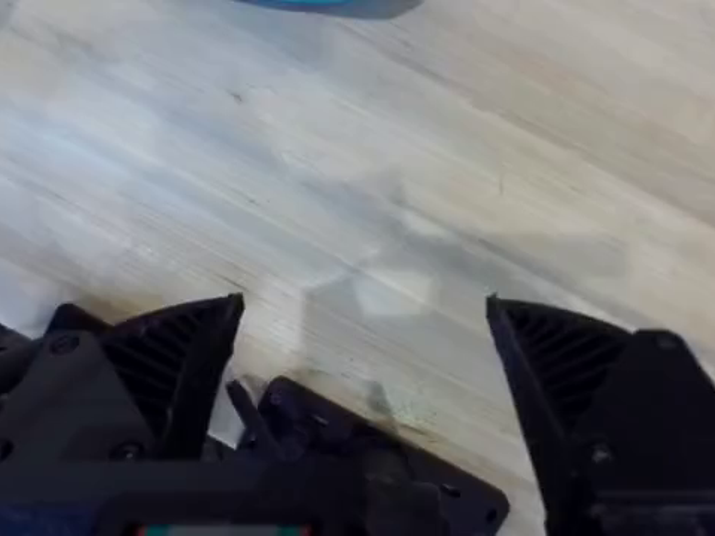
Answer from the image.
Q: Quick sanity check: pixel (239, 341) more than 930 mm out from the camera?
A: nope
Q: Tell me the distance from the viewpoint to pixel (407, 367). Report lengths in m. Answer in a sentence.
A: The depth of pixel (407, 367) is 0.410 m.
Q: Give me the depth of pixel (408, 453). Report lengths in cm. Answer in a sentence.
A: From where the picture was taken, pixel (408, 453) is about 40.6 cm away.
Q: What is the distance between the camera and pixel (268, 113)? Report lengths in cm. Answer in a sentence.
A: From where the picture was taken, pixel (268, 113) is about 39.8 cm away.
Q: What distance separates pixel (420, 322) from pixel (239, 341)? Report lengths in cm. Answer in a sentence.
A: Pixel (420, 322) and pixel (239, 341) are 13.8 cm apart.
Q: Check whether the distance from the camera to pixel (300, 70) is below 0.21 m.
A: nope
